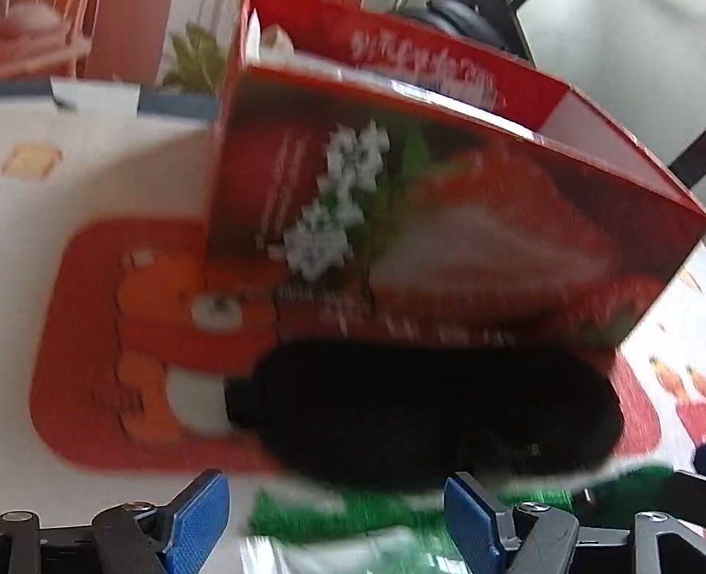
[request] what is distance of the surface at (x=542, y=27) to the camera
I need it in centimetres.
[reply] 124.6cm
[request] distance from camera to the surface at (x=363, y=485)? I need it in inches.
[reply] 9.0in
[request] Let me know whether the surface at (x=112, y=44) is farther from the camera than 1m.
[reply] no
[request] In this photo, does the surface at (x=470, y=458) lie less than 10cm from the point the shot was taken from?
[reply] no
